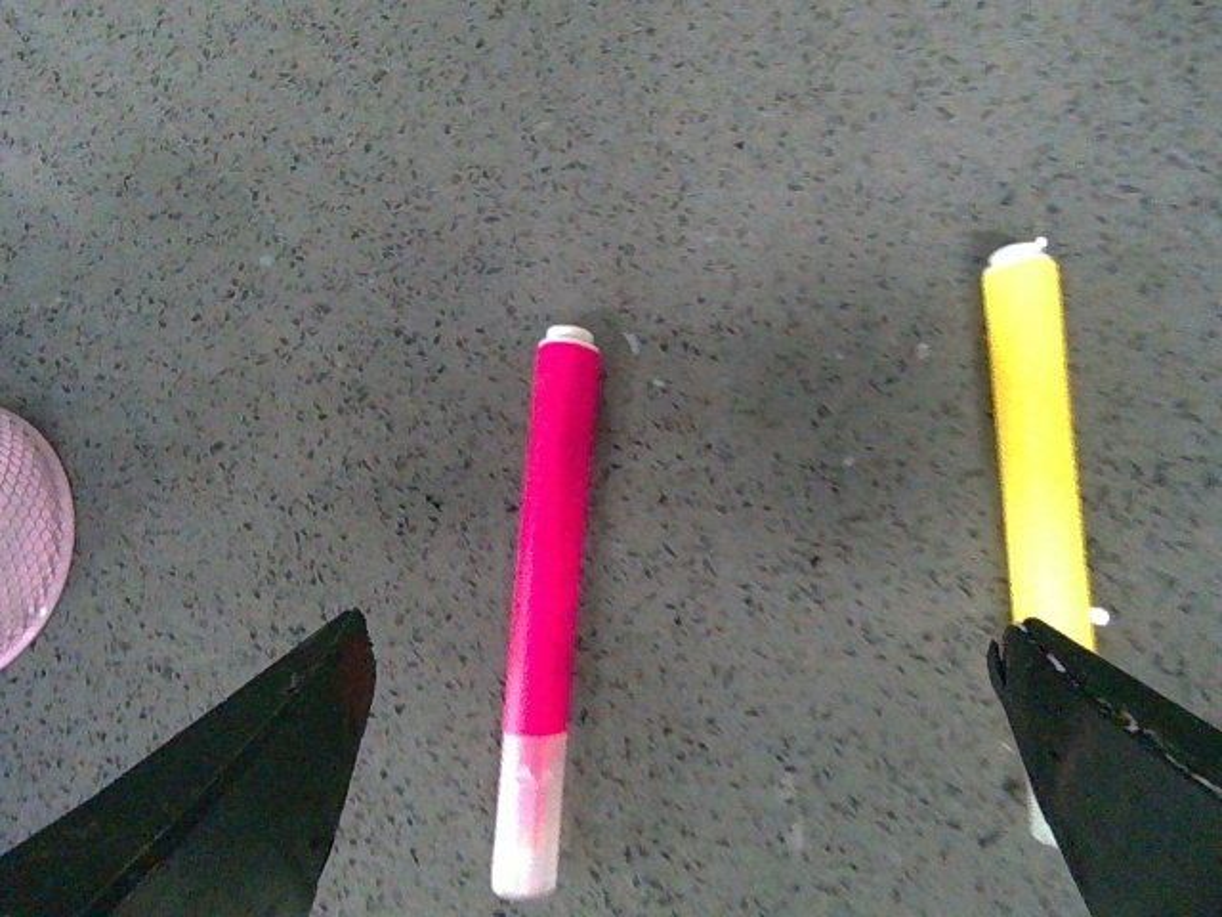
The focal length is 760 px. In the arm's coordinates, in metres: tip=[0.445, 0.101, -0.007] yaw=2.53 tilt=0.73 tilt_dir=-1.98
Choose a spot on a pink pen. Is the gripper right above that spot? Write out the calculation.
Pink pen: at (566, 362)
Where the gripper would land: (705, 629)
Gap right in the picture ≈ -0.031 m
Gap up in the picture ≈ 0.061 m
Picture right, in the arm's axes = (cos(yaw), sin(yaw)) = (cos(2.53), sin(2.53)) = (-0.819, 0.574)
Picture up, in the arm's axes = (-sin(yaw), cos(yaw)) = (-0.574, -0.819)
Move = gap right × picture right + gap up × picture up = -0.031 × (-0.819, 0.574) + 0.061 × (-0.574, -0.819) = (-0.010, -0.068) m
Target = tip + move = (0.445, 0.101) + (-0.010, -0.068) = (0.435, 0.033) m
Distance to move = √((-0.010)² + (-0.068)²) = 0.069 m
Lined up (within 0.02 m)? 0.069 ≥ 0.02, so no
